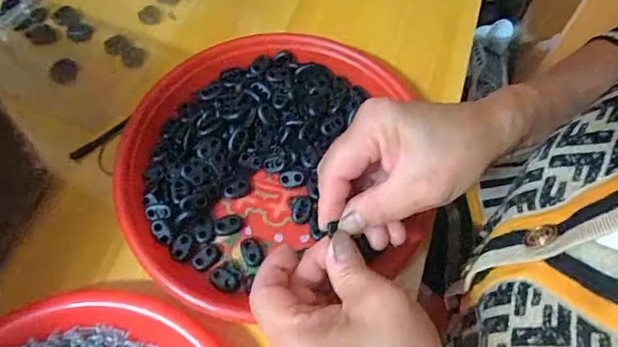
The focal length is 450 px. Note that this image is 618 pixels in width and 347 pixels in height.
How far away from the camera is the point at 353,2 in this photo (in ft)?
1.547

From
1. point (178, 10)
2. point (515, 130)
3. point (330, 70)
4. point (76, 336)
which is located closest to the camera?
point (515, 130)

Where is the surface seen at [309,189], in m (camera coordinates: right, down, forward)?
(0.001, 0.013, 0.354)

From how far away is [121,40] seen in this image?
1.377 feet

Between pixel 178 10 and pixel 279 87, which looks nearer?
pixel 279 87

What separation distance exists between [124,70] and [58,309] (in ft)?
0.714

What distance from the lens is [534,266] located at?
213 mm

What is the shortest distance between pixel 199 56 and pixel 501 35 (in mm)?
732

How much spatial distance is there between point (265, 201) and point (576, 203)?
0.697 feet

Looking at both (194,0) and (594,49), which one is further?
(194,0)

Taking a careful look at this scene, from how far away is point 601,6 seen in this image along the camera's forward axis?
567 mm

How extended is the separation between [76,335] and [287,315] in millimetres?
169

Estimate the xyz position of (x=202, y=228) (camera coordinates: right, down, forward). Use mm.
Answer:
(-79, 41, 337)

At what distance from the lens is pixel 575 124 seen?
24.3 cm

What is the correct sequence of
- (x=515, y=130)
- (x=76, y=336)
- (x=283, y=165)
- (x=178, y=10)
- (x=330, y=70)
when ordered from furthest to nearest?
(x=178, y=10)
(x=330, y=70)
(x=283, y=165)
(x=76, y=336)
(x=515, y=130)

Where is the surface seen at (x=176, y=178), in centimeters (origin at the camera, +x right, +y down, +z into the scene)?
(-10.2, 0.4, 34.9)

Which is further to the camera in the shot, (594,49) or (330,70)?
(330,70)

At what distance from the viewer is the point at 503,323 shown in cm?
21.5

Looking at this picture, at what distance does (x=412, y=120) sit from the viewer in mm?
240

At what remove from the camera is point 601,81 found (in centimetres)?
28.7

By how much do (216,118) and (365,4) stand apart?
218mm

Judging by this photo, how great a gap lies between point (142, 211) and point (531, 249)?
0.258 metres

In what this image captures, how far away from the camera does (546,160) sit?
9.55 inches
